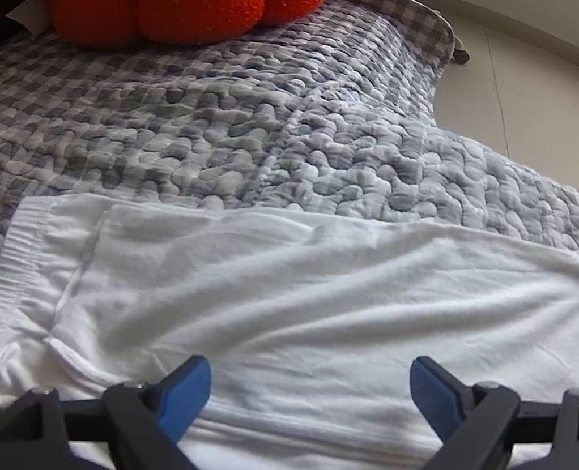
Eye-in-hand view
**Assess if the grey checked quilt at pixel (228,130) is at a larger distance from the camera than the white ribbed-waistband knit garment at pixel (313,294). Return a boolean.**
True

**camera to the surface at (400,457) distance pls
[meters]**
Approximately 0.139 meters.

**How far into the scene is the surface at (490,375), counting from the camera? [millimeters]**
Approximately 165 millimeters.

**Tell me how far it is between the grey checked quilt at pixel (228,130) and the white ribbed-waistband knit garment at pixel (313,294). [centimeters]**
Approximately 17.2 centimeters.

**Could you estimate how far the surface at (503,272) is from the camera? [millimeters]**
Approximately 204 millimeters.

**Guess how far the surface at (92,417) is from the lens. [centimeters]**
Approximately 8.1 centimeters.

